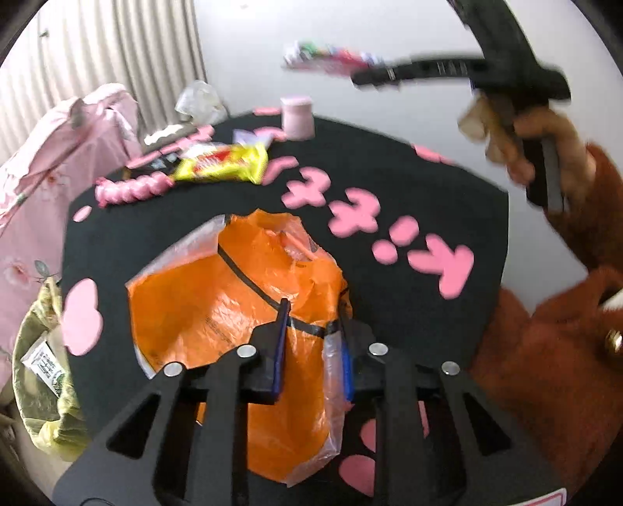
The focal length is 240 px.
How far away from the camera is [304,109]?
0.332 meters

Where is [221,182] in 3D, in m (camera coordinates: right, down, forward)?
(-0.107, -0.082, 0.275)

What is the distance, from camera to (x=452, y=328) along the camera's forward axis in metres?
0.141

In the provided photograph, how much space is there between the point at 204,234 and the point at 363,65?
18.4cm

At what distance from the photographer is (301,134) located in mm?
361

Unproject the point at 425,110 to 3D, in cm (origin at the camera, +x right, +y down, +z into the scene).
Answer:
(32.1, -38.0, 51.9)

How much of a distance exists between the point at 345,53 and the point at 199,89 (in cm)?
187.6

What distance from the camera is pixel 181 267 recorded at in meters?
0.117

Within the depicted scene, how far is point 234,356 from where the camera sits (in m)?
0.074

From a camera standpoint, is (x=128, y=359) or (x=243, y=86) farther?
(x=243, y=86)

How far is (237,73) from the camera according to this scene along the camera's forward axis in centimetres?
120.3

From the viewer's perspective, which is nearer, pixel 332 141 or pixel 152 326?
pixel 152 326

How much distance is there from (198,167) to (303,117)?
18.3cm

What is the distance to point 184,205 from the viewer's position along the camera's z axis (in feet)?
0.806

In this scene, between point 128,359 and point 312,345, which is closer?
point 312,345

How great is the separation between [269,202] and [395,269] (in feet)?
0.464

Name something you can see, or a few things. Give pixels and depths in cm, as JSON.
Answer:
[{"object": "yellow wrapper", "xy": [222, 164], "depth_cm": 27.5}, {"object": "orange plastic bag", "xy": [218, 296], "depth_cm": 11.8}, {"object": "black table", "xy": [408, 187], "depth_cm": 26.0}]

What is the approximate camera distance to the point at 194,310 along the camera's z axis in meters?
0.115
